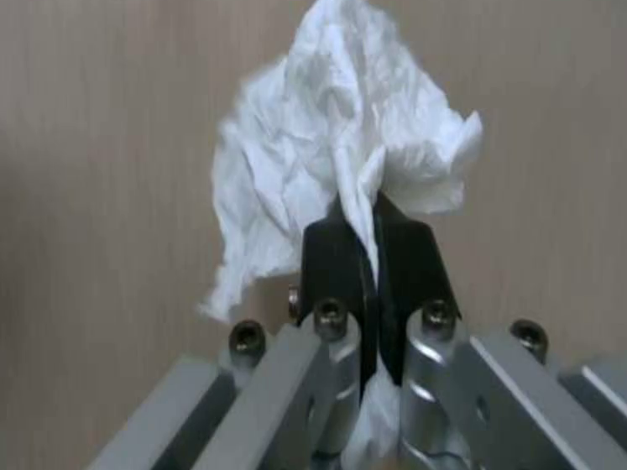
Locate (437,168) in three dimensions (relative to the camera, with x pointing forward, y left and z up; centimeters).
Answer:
(14.3, -4.4, 1.8)

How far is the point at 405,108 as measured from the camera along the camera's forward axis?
0.147 meters

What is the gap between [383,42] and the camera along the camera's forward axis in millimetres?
152

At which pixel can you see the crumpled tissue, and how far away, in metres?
[337,139], 0.138 metres

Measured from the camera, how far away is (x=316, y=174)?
143mm

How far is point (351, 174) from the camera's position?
0.432 ft

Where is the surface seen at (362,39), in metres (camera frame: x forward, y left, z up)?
(0.151, -0.018, 0.054)

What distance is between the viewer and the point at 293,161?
14.7 cm

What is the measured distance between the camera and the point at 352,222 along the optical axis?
0.126 meters

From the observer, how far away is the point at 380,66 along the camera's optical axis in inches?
5.87

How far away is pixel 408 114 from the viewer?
0.147 m
